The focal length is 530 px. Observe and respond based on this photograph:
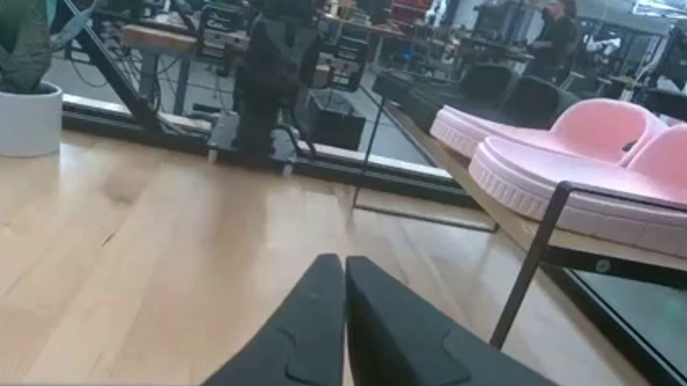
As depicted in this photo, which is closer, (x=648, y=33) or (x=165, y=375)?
(x=165, y=375)

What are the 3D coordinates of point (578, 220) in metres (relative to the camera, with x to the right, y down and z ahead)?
(0.125, 0.015, 0.301)

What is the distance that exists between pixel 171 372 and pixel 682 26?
4344 mm

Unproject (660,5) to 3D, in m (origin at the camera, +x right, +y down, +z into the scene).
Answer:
(2.119, -1.264, 3.837)

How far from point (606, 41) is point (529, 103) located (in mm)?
3876

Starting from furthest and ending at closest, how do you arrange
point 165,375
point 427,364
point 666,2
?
point 666,2 > point 165,375 > point 427,364

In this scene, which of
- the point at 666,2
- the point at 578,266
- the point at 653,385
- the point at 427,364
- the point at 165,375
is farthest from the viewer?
the point at 666,2

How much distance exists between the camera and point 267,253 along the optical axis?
0.521 metres

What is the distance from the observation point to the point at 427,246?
63.2 centimetres

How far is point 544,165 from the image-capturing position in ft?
1.131

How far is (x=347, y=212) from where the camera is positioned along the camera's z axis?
671mm

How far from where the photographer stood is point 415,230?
2.211 ft

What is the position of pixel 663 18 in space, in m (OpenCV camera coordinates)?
(2.149, -1.180, 3.854)

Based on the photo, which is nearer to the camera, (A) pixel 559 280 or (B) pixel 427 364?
(B) pixel 427 364

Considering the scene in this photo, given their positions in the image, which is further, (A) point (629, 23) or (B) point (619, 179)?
(A) point (629, 23)

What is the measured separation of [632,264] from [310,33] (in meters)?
0.400

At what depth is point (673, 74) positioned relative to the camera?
12.411 ft

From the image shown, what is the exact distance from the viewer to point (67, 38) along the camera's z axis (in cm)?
59.8

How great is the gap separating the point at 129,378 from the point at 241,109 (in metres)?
0.473

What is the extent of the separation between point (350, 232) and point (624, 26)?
3964mm

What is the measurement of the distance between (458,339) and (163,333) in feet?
1.115

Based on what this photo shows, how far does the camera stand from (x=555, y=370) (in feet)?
1.492

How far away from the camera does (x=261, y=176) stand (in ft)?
2.356
